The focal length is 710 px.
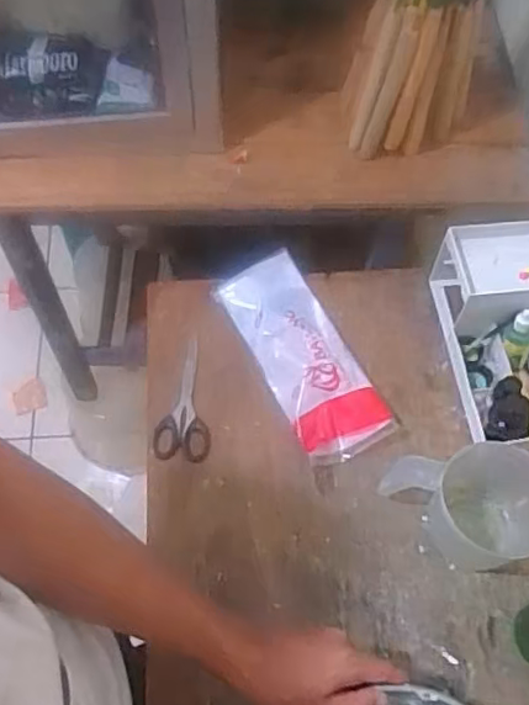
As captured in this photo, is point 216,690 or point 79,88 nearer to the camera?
point 216,690

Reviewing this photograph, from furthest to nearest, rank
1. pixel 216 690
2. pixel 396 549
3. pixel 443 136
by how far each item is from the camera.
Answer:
pixel 443 136 → pixel 396 549 → pixel 216 690

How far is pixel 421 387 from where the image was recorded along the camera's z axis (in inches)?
31.46

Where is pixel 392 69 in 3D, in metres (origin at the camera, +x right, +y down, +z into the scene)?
(0.136, -0.303, 0.760)

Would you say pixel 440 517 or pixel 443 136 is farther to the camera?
pixel 443 136

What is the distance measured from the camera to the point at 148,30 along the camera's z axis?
781 mm

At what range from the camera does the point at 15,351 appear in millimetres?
1695

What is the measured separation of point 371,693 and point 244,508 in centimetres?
22.6

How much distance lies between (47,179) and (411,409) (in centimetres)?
49.9

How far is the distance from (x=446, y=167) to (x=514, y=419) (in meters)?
0.310

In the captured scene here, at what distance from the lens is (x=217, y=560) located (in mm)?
712

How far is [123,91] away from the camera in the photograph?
81.5 centimetres

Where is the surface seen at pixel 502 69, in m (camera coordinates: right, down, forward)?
(0.307, -0.368, 0.934)

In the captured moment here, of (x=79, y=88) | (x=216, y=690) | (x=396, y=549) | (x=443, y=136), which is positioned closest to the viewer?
(x=216, y=690)

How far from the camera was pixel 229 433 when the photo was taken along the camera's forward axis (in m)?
0.767

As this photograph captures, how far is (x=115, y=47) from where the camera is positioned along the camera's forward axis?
32.21 inches

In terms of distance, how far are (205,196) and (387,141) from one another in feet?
0.734

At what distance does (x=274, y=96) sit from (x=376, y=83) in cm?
17.3

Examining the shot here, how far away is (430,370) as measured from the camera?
0.801m

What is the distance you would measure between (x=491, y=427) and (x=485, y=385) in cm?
7.5

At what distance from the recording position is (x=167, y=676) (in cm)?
64.7

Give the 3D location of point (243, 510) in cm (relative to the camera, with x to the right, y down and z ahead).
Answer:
(-2.3, 16.0, 73.2)

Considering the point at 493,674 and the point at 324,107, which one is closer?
the point at 493,674
